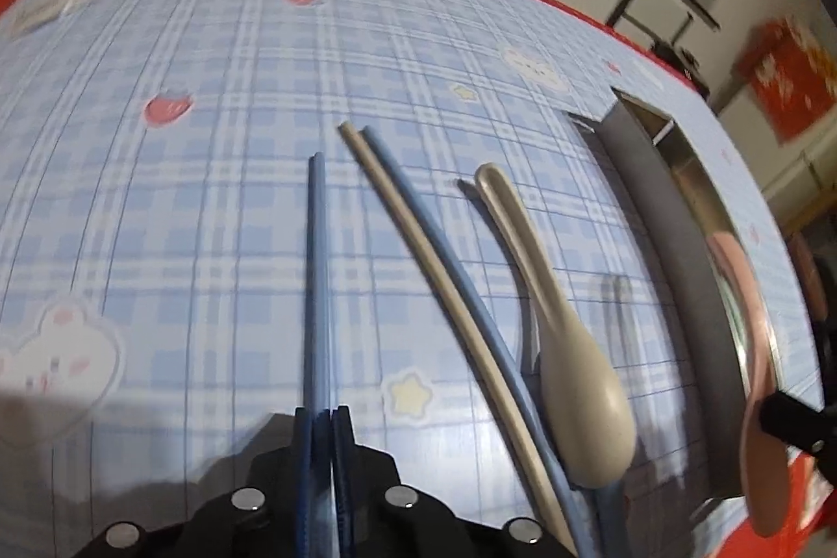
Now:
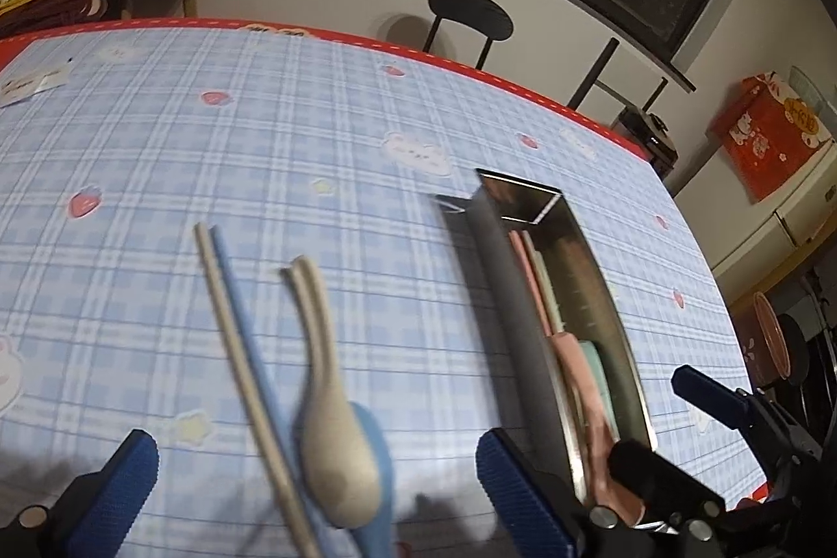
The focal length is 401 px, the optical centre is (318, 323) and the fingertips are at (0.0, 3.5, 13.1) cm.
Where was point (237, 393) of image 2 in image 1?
[454, 339]
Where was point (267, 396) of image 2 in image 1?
[493, 339]
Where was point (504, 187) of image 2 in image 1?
[631, 108]
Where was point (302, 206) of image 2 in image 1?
[453, 112]
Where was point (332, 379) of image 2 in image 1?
[565, 311]
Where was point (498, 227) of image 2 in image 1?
[650, 148]
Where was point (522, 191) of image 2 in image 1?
[642, 115]
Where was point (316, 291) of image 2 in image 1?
[513, 206]
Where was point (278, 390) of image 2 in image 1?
[500, 329]
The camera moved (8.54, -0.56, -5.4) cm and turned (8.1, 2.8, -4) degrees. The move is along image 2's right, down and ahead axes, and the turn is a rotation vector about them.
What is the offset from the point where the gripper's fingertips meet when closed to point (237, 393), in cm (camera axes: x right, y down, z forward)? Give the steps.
Match in image 1: (454, 339)
Lens distortion: small
With the camera's turn undone = (454, 339) rotated by (-8.1, -2.8, 4) degrees = (431, 405)
Shift in x = 431 − 237 = 194 px
Pixels from centre = 431 − 318 = 113 px
Depth = (focal length × move right − pixels from centre × move ahead) ÷ shift = (401 × 8.54 − 113 × (-5.4)) ÷ 194 = (3424.54 − (-610.2)) ÷ 194 = 4034.74 ÷ 194 = 20.8 cm
Right of the camera = (x − centre x) × depth ÷ focal length = (237 − 318) × 20.8 ÷ 401 = -4.2 cm
Down from the camera = (y − centre y) × depth ÷ focal length = (393 − 323) × 20.8 ÷ 401 = 3.6 cm
Offset = (right, down, depth) − fingertips = (-4.2, 3.6, 20.8) − (0.0, 3.5, 13.1) = (-4.2, 0.1, 7.7) cm
Would the fingertips close on that exact spot? no
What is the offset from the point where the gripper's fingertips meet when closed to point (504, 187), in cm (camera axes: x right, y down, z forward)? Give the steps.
Match in image 1: (631, 108)
Lens distortion: too large to triangulate
Depth ≈ 27.8 cm
Right of the camera ≈ 14.7 cm
Down from the camera ≈ -10.7 cm
Offset = (right, down, depth) − fingertips = (14.7, -10.7, 27.8) − (0.0, 3.5, 13.1) = (14.7, -14.2, 14.7) cm
Would the fingertips close on that exact spot? no
